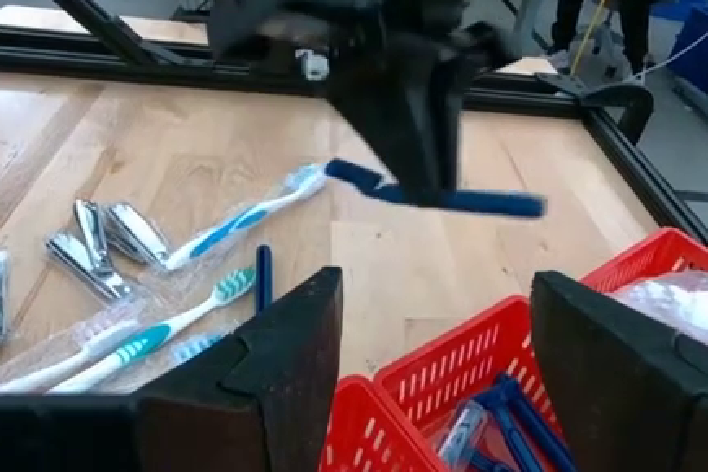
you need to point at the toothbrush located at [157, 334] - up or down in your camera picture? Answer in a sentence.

Shift down.

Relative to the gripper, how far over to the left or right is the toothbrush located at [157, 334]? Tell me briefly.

For the toothbrush located at [157, 334]: 14.3 cm to the left.

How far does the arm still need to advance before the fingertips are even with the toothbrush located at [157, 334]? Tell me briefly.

Approximately 16.6 cm.

